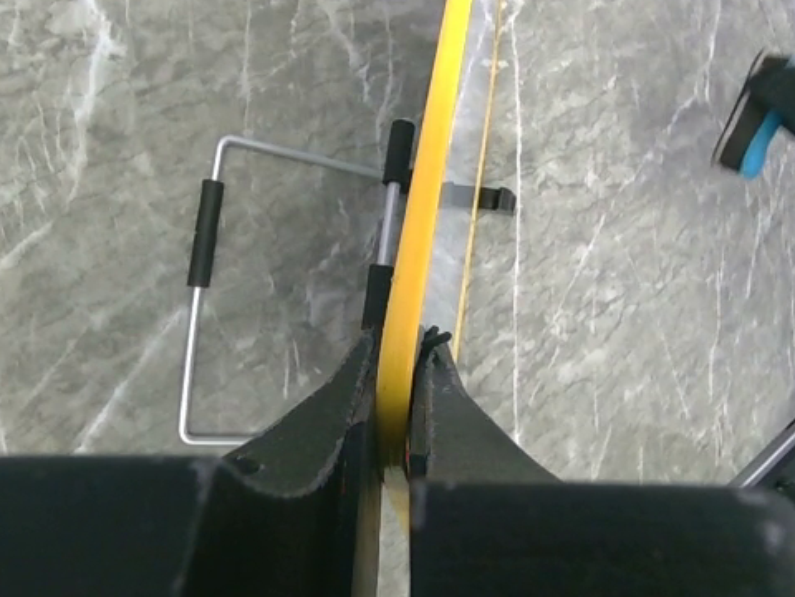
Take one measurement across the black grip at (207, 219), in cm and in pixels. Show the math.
Actual span ≈ 5.3 cm
Edges: (198, 285), (214, 179)
Span in pixels = sqrt((214 - 198)^2 + (285 - 179)^2) = 107 px
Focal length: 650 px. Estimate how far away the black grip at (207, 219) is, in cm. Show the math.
Depth = focal length * actual span / span in pixels = 650 * 5.3 / 107 = 32.2 cm
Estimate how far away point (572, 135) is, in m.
0.46
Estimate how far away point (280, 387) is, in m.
0.34
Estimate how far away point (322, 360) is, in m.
0.35
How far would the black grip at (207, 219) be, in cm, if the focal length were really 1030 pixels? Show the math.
Depth = focal length * actual span / span in pixels = 1030 * 5.3 / 107 = 51.0 cm
